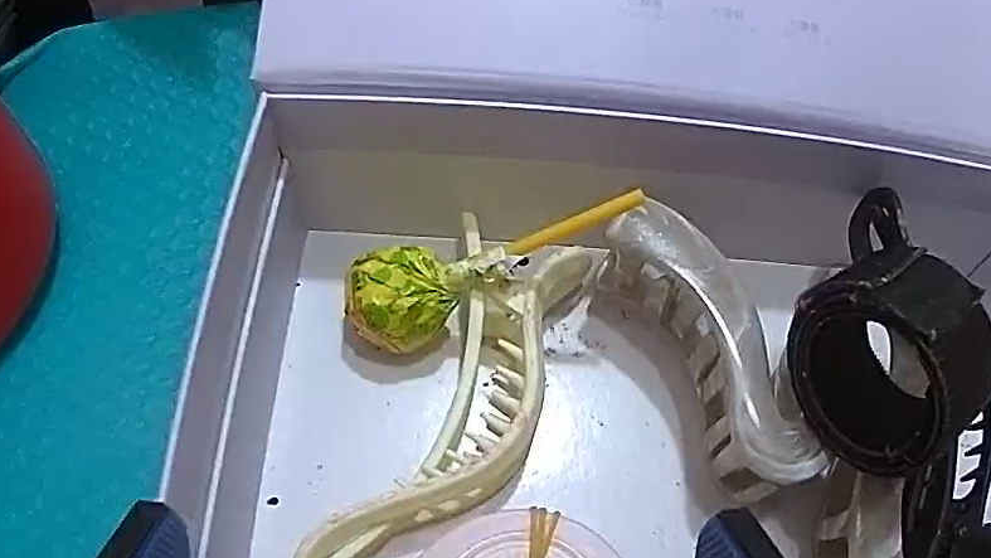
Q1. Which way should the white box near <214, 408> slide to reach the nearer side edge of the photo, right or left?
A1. left

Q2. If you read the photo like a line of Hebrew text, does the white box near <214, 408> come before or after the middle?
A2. after

